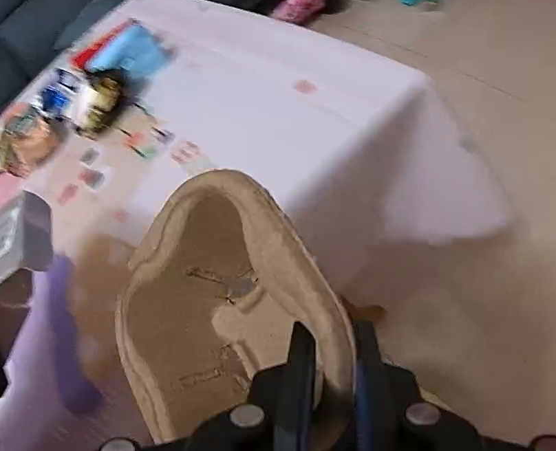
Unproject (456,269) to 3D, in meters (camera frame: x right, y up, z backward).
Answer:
(0.368, -0.092, -0.816)

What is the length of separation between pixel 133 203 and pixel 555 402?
0.748m

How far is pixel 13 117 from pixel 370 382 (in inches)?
22.47

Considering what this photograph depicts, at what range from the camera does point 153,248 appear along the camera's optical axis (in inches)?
5.50

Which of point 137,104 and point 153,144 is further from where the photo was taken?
point 137,104

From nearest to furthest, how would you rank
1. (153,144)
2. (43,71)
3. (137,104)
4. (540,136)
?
(153,144) → (137,104) → (540,136) → (43,71)

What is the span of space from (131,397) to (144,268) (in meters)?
0.162

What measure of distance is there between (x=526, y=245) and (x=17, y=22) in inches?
85.60

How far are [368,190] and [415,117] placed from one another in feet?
0.203

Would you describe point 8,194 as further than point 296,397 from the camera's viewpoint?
Yes

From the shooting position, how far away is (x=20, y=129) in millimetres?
438

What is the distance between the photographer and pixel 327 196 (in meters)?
0.269

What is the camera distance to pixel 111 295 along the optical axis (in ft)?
0.898

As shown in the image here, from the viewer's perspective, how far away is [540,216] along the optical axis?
0.795 metres

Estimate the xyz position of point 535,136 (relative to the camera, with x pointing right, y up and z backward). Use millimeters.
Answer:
(645, 229, -910)

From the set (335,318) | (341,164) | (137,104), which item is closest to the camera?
(335,318)

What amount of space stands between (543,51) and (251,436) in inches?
56.06

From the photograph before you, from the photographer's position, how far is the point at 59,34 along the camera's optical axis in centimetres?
164.2

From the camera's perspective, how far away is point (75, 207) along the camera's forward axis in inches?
13.93

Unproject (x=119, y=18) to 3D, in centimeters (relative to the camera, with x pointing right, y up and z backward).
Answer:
(-28.7, 35.5, -63.8)

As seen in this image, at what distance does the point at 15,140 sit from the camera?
0.431m

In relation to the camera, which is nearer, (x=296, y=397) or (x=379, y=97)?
(x=296, y=397)

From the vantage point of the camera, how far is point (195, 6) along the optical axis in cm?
51.2
